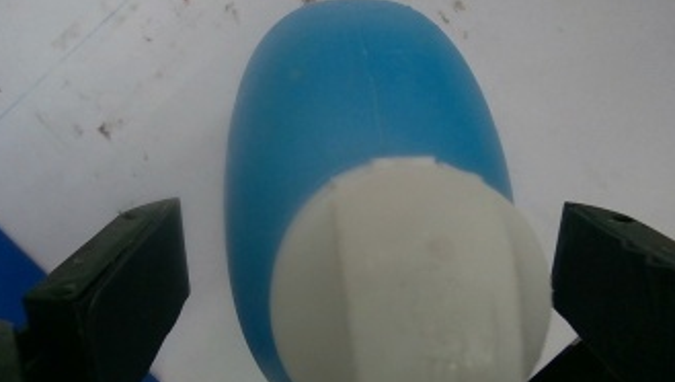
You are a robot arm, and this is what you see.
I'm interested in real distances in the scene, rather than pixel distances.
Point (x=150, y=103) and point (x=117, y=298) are 18.0 cm apart.
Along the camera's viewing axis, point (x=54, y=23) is 22.0 cm out.
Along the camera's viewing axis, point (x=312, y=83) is 7.4 cm out.
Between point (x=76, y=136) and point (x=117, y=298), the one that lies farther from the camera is point (x=76, y=136).
